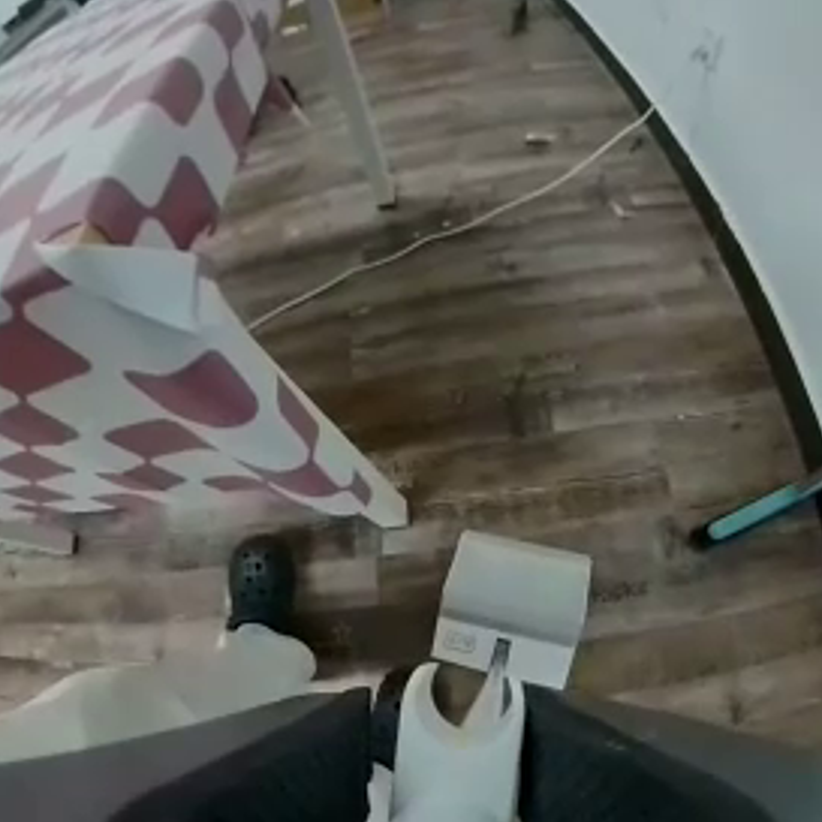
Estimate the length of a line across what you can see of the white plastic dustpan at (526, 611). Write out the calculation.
Physical size ≈ 23.3 cm
Edge pixels: (445, 591), (582, 625)
Apparent size = √((582 - 445)² + (625 - 591)²) = 141 px
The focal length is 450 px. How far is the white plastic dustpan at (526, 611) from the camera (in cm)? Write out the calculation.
Depth = focal length · physical size / apparent size = 450 · 23.3 / 141 = 74.4 cm
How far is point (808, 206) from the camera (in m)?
0.603
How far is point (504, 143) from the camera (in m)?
1.162
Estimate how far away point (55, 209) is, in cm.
17.2
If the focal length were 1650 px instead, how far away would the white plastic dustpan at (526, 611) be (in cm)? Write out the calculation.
Depth = focal length · physical size / apparent size = 1650 · 23.3 / 141 = 272.7 cm
